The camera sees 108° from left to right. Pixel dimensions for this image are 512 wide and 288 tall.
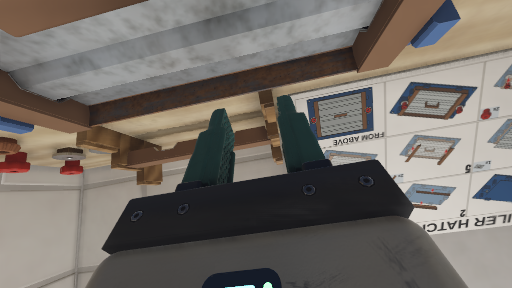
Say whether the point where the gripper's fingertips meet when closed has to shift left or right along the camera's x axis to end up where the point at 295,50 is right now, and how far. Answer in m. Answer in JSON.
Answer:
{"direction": "right", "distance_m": 0.041}

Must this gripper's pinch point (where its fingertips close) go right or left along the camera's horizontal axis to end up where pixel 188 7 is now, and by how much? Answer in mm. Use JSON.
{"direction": "left", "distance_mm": 45}

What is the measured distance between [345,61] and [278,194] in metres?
0.184

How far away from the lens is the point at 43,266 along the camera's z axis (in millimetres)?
453

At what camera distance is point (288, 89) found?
283mm

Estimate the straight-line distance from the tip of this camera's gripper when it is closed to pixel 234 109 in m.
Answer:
0.178

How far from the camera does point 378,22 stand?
14.3cm

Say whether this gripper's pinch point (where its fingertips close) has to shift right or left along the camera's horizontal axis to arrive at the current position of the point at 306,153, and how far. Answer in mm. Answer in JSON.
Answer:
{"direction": "right", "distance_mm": 25}

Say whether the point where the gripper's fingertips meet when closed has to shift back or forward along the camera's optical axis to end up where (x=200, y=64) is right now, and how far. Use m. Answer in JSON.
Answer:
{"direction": "forward", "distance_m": 0.019}

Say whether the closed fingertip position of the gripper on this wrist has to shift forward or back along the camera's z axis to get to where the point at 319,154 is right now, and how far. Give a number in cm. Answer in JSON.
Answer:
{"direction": "back", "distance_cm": 6.7}

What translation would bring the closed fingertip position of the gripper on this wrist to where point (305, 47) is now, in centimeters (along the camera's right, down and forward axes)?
(5.0, -7.3, 3.3)

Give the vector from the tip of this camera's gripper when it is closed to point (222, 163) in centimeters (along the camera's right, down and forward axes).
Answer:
(-1.9, 3.3, -3.8)

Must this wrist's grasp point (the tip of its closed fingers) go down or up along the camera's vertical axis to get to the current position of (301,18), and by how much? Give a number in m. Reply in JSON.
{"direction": "up", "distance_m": 0.072}

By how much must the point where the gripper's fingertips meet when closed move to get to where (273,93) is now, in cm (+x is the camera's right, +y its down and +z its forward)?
(2.8, -5.6, 13.6)

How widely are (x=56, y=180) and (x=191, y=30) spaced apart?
2.096 feet

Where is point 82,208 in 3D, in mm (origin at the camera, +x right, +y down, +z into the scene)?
(-512, 190, 556)

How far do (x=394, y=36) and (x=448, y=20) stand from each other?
0.030 m

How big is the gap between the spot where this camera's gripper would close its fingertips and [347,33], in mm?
121

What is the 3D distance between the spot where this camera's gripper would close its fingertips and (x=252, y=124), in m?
0.256

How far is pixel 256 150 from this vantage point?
51.8 centimetres
